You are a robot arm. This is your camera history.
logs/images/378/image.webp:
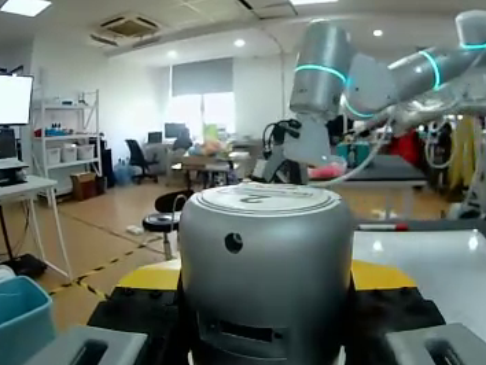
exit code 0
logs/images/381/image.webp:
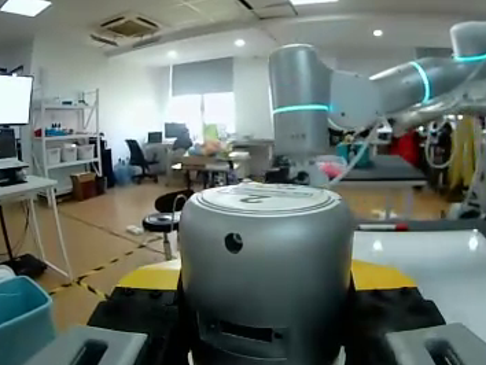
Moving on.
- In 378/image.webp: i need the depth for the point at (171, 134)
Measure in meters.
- 5.57 m.
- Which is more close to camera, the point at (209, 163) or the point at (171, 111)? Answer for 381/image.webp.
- The point at (209, 163).
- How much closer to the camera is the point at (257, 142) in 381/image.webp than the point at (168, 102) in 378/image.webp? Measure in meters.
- 0.74 m.
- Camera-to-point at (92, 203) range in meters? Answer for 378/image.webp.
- 3.77 m.
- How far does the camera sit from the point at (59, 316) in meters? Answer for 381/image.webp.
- 1.37 m.
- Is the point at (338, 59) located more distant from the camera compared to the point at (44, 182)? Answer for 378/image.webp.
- No.
